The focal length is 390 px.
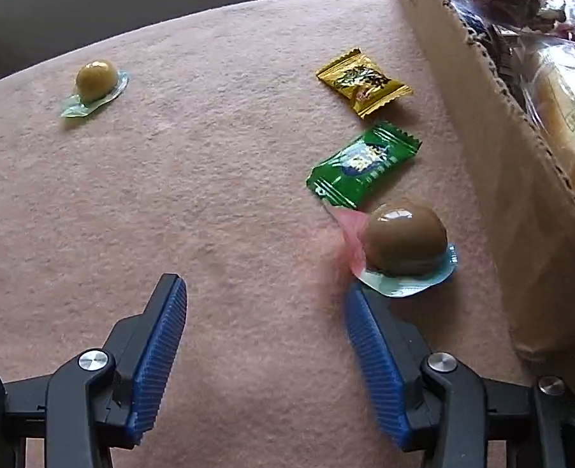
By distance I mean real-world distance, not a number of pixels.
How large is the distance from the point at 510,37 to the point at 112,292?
0.667 ft

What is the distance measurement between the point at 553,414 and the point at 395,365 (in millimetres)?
38

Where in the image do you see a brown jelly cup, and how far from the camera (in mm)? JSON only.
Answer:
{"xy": [406, 239], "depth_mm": 115}

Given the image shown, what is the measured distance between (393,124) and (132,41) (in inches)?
7.67

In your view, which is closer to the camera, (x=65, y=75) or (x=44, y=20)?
(x=65, y=75)

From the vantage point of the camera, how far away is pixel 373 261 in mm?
122

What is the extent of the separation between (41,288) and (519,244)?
0.179 m

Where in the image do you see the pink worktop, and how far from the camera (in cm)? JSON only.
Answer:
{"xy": [68, 294], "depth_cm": 14.3}

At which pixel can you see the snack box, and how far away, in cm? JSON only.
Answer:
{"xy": [514, 179], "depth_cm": 9.2}

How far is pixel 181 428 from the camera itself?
11.1 cm

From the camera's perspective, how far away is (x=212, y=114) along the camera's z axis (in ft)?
0.605

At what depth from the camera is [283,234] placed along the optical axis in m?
0.145

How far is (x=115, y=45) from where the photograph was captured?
0.794 feet

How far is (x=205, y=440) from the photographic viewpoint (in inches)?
4.26

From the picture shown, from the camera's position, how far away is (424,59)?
7.33 inches

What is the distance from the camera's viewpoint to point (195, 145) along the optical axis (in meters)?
0.176

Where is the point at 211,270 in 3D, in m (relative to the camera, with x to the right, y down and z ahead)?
(-0.027, 0.013, 0.141)

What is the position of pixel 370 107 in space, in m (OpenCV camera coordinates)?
(0.037, -0.055, 0.166)

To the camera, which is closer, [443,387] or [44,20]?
[443,387]

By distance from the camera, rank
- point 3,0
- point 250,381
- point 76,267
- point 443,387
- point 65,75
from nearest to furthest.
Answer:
point 443,387 → point 250,381 → point 76,267 → point 65,75 → point 3,0
